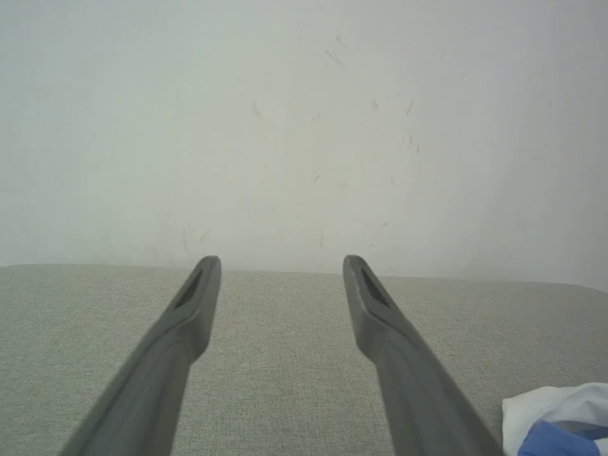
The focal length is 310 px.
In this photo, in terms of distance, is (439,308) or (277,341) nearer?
(277,341)

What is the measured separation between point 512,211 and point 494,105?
236 mm

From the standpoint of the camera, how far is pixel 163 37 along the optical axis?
455 millimetres

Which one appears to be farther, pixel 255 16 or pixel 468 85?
pixel 468 85

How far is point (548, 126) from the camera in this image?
60.6 cm

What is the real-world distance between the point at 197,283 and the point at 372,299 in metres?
0.048

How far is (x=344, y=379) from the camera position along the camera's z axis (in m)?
0.280

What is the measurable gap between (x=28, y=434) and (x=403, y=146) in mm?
609

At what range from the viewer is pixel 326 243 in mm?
638

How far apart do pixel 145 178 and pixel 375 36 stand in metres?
0.455

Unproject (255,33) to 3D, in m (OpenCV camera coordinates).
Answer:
(-0.075, -0.304, 0.472)

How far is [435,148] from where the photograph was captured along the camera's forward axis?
23.25 inches

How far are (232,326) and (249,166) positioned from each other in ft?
1.013

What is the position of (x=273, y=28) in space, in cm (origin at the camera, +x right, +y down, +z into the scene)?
(-4.7, -31.1, 47.3)

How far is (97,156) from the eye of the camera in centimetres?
50.9

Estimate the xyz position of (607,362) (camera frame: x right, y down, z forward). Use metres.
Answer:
(0.346, 0.154, 0.351)

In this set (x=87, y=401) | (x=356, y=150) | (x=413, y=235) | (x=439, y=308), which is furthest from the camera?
(x=413, y=235)

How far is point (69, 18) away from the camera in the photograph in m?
0.425

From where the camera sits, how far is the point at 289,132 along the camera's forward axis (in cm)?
53.9

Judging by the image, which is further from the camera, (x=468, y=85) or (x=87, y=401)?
(x=468, y=85)

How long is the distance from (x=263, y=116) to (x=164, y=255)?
12.76 inches

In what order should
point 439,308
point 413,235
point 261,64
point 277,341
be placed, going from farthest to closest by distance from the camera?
point 413,235, point 261,64, point 439,308, point 277,341

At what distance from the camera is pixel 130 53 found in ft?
1.498
